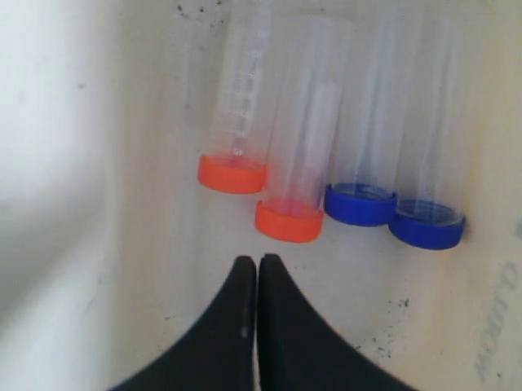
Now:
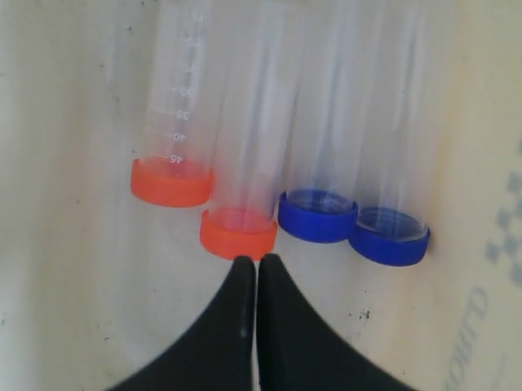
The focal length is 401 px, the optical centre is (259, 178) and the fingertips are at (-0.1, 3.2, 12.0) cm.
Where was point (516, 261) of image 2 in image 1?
out of view
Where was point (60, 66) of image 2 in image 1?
[146, 77]
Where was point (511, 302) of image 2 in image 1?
out of view
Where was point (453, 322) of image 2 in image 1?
[486, 300]
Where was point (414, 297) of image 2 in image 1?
[451, 282]
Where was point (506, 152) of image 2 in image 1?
out of view
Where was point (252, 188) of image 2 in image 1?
[301, 178]
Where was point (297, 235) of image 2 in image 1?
[341, 220]
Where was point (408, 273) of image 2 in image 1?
[445, 259]
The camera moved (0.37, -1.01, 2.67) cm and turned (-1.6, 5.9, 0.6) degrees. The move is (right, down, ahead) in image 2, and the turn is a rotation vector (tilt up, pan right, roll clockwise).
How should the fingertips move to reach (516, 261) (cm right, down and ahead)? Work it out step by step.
Same point in image 1: out of view, so can't triangulate
Depth ≈ 12.9 cm
Right of the camera = (x - centre x) · depth / focal length = (516 - 259) · 12.9 / 401 = 8.3 cm
Down from the camera = (y - centre y) · depth / focal length = (261 - 178) · 12.9 / 401 = 2.7 cm
Offset = (right, down, depth) - fingertips = (8.3, 2.7, 12.9) - (-0.1, 3.2, 12.0) = (8.4, -0.5, 0.9) cm
Would the fingertips close on that exact spot? no
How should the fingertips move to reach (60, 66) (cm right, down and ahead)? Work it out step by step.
Same point in image 1: (146, 77)
Lens distortion: small
Corrected for the turn = (146, 77) rotated by (1.6, -5.9, -0.6) degrees = (98, 63)
Shift in x = 98 - 60 = 38 px
Pixels from centre = 98 - 259 = -161 px
Depth = (focal length · move right - pixels from centre · move ahead) / shift = (401 · 0.37 - (-161) · 2.67) / 38 = (148.37 - (-429.87)) / 38 = 578.24 / 38 = 15.2 cm
Right of the camera = (x - centre x) · depth / focal length = (60 - 259) · 15.2 / 401 = -7.5 cm
Down from the camera = (y - centre y) · depth / focal length = (66 - 178) · 15.2 / 401 = -4.2 cm
Offset = (right, down, depth) - fingertips = (-7.5, -4.2, 15.2) - (-0.1, 3.2, 12.0) = (-7.4, -7.4, 3.2) cm
Would the fingertips close on that exact spot? no
